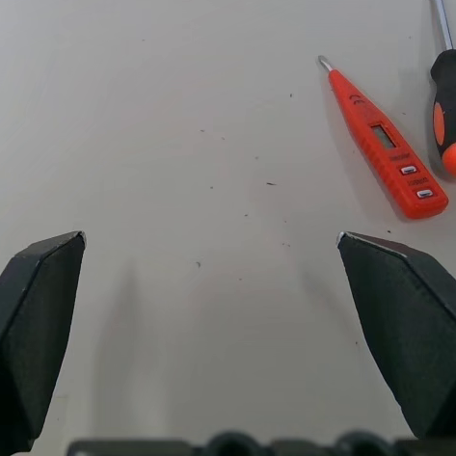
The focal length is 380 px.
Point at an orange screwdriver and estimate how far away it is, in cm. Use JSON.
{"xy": [415, 190], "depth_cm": 15.5}
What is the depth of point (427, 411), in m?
0.067
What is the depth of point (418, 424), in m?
0.069
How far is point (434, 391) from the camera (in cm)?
6.5
